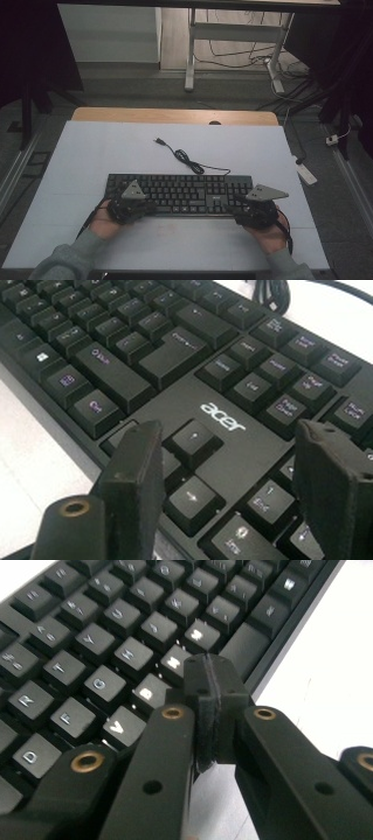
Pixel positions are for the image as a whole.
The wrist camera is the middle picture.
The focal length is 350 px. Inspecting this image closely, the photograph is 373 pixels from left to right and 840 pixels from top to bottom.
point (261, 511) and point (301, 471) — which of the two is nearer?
point (301, 471)

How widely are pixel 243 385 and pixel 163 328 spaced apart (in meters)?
0.058

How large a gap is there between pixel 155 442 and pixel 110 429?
6.9 centimetres

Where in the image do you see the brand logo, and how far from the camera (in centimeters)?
[222,418], 15.5 centimeters

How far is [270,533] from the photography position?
0.401 ft

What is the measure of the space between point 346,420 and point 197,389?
6.7cm

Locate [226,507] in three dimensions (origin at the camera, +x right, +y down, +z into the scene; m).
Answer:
(0.015, 0.033, 0.130)

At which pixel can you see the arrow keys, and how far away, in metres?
(194, 497), 0.130 metres

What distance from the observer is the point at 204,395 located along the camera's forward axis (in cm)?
16.4

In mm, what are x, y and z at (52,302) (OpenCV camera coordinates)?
(-80, -70, 213)

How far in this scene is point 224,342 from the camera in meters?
0.183

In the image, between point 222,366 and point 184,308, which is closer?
point 222,366

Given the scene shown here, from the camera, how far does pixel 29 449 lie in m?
0.171

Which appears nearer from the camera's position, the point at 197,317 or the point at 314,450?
the point at 314,450

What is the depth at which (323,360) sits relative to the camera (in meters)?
0.168

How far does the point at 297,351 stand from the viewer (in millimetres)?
172

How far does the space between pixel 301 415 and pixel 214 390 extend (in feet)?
0.135

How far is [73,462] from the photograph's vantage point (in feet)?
0.541

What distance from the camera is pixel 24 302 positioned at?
21.3cm
